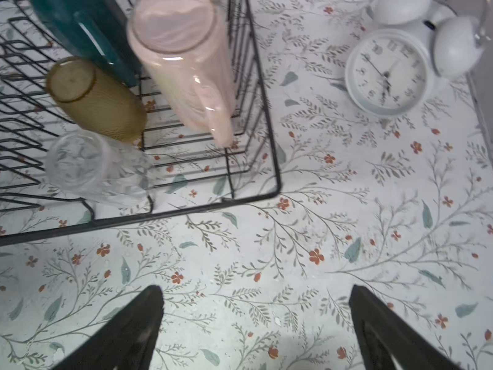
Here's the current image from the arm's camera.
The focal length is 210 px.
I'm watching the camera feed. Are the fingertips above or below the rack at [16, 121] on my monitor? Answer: The fingertips appear below the rack at [16, 121] in the 2D image.
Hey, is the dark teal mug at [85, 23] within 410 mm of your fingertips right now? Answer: yes
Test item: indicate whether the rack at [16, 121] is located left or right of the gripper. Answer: Pretty sure it's left.
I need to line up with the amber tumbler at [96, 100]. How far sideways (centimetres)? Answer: Maybe 16.8 cm to the left.
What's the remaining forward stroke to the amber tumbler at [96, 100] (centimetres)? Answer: That'd be 16.1 cm.
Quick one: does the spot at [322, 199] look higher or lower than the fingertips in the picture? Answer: In the picture, the spot at [322, 199] appears higher than the fingertips.
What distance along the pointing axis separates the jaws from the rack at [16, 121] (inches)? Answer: Something like 9.9 in.
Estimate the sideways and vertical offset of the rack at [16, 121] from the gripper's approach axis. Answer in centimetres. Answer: Move the gripper 36.8 cm to the left and 2.4 cm up.
